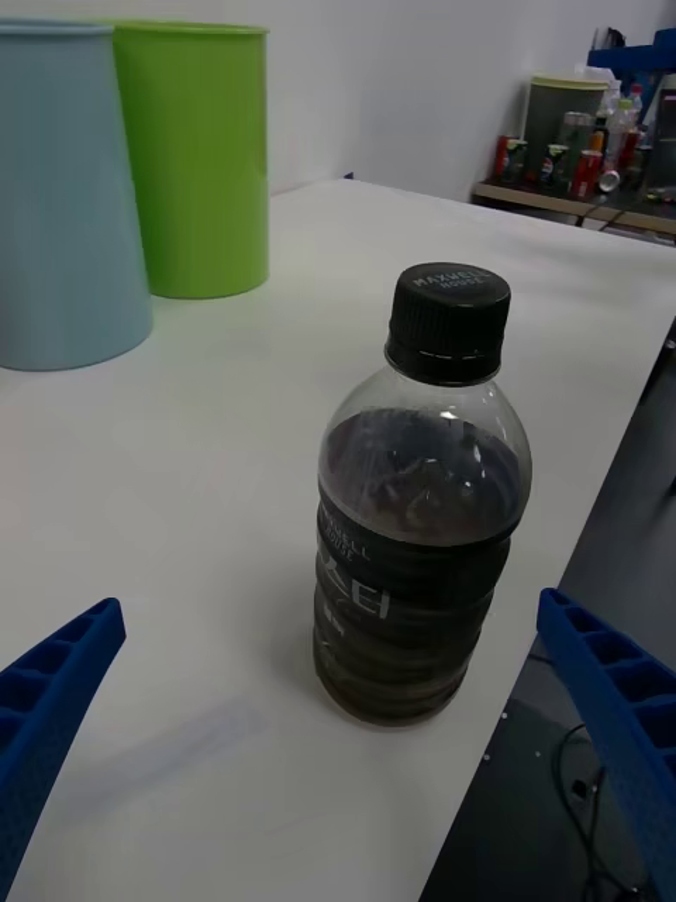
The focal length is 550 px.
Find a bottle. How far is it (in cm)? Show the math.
Position in the image: (421, 489)
Edge pixels: (321, 490), (527, 497)
Size in pixels = sqrt((527 - 321)^2 + (497 - 490)^2) = 206 px
True size: about 6.4 cm
Distance from the camera = focal length * true size / size in pixels = 550 * 6.4 / 206 = 17.1 cm
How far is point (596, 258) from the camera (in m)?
0.712
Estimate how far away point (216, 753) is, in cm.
21.9
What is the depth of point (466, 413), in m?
0.153
